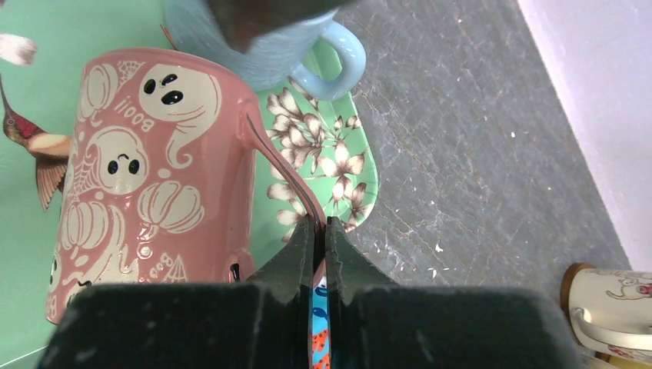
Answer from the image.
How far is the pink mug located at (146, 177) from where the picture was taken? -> 0.13 meters
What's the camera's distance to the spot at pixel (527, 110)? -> 0.45 meters
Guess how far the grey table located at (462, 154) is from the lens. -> 0.37 meters
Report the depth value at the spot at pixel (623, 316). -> 0.36 meters
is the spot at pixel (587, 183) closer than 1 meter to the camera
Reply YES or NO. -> YES
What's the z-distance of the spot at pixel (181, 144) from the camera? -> 0.14 meters
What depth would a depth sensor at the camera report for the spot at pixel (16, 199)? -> 0.18 meters
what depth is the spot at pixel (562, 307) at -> 0.42 meters
